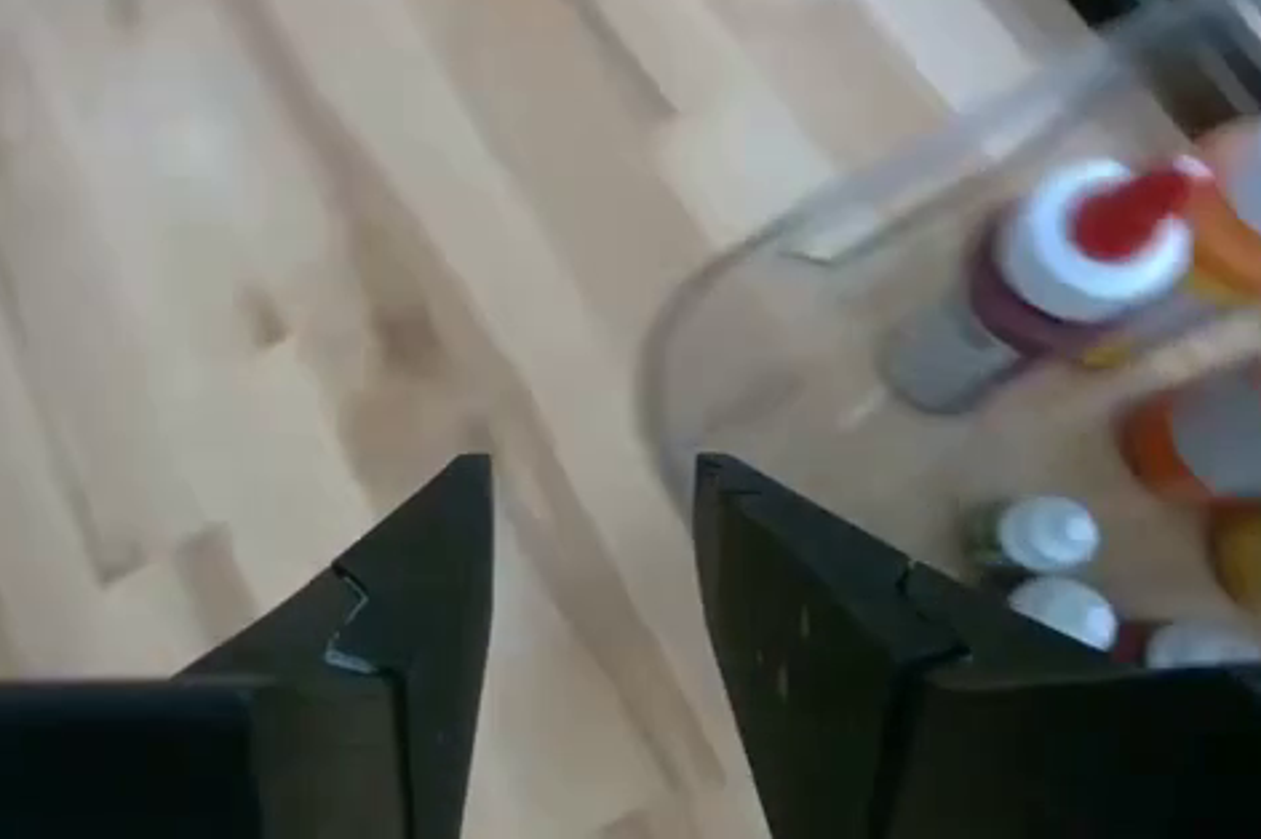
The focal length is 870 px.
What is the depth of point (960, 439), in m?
0.25
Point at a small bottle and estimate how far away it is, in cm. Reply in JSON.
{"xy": [1080, 252], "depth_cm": 16.1}
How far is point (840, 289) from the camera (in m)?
0.26
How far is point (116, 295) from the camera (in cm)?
29.7
